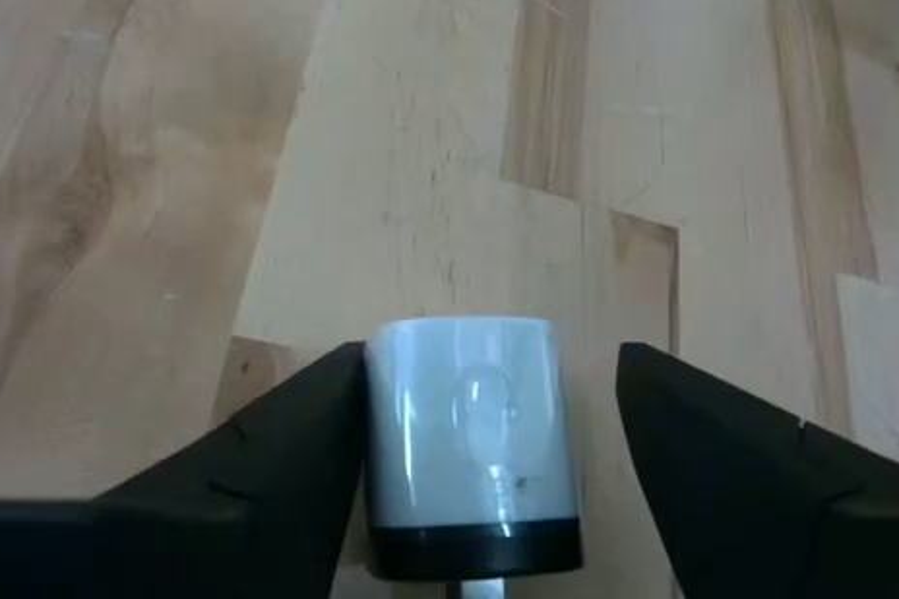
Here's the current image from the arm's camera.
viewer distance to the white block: 0.087 metres.
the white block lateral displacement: 0.007 metres left.
